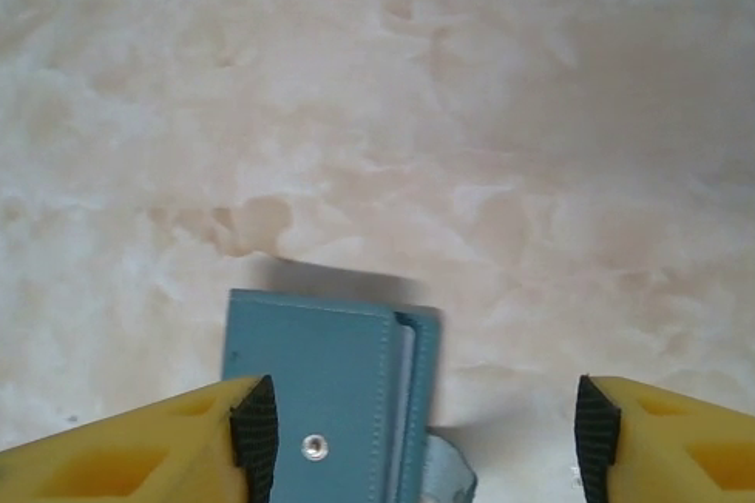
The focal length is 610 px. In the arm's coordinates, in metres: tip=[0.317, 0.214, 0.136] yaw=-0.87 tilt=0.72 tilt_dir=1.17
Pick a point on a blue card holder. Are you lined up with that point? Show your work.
Blue card holder: at (352, 364)
Where the gripper would land, going straight down: (557, 339)
Error right in the image ≈ -0.069 m
Error up in the image ≈ -0.009 m
Image right, in the arm's axes = (cos(yaw), sin(yaw)) = (cos(-0.87), sin(-0.87)) = (0.645, -0.764)
Image up, in the arm's axes = (-sin(yaw), cos(yaw)) = (0.764, 0.645)
Move = error right × image right + error up × image up = -0.069 × (0.645, -0.764) + (-0.009) × (0.764, 0.645) = (-0.051, 0.047) m
New position = tip + move = (0.317, 0.214) + (-0.051, 0.047) = (0.266, 0.261) m
Length of the move = √((-0.051)² + 0.047²) = 0.069 m
Lined up (within 0.02 m)? 0.069 ≥ 0.02, so no
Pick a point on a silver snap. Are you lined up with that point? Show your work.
Silver snap: at (315, 445)
Where the gripper would land, going straight down: (557, 339)
Error right in the image ≈ -0.083 m
Error up in the image ≈ -0.037 m
Image right, in the arm's axes = (cos(yaw), sin(yaw)) = (cos(-0.87), sin(-0.87)) = (0.645, -0.764)
Image up, in the arm's axes = (-sin(yaw), cos(yaw)) = (0.764, 0.645)
Move = error right × image right + error up × image up = -0.083 × (0.645, -0.764) + (-0.037) × (0.764, 0.645) = (-0.082, 0.040) m
New position = tip + move = (0.317, 0.214) + (-0.082, 0.040) = (0.235, 0.254) m
Length of the move = √((-0.082)² + 0.040²) = 0.091 m
Lined up (within 0.02 m)? 0.091 ≥ 0.02, so no
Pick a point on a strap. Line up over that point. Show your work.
Strap: at (448, 479)
Where the gripper would land, going straight down: (557, 339)
Error right in the image ≈ -0.040 m
Error up in the image ≈ -0.049 m
Image right, in the arm's axes = (cos(yaw), sin(yaw)) = (cos(-0.87), sin(-0.87)) = (0.645, -0.764)
Image up, in the arm's axes = (-sin(yaw), cos(yaw)) = (0.764, 0.645)
Move = error right × image right + error up × image up = -0.040 × (0.645, -0.764) + (-0.049) × (0.764, 0.645) = (-0.063, -0.001) m
New position = tip + move = (0.317, 0.214) + (-0.063, -0.001) = (0.254, 0.213) m
Length of the move = √((-0.063)² + (-0.001)²) = 0.063 m
Already lined up (within 0.02 m)? 0.063 ≥ 0.02, so no
